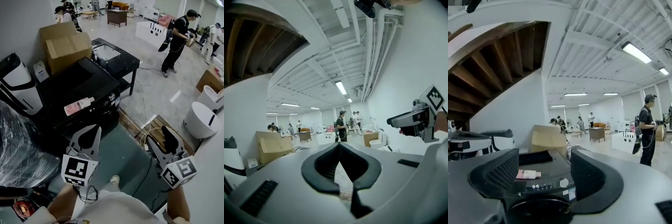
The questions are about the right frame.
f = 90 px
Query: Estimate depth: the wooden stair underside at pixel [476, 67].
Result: Roughly 0.68 m.
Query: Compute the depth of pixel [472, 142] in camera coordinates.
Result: Roughly 0.14 m.
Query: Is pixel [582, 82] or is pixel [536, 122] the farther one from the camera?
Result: Pixel [582, 82].
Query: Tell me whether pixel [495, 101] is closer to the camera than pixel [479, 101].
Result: Nope.
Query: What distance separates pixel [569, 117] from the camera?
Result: Roughly 6.01 m.
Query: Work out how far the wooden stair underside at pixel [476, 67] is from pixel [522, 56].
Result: Roughly 0.82 m.
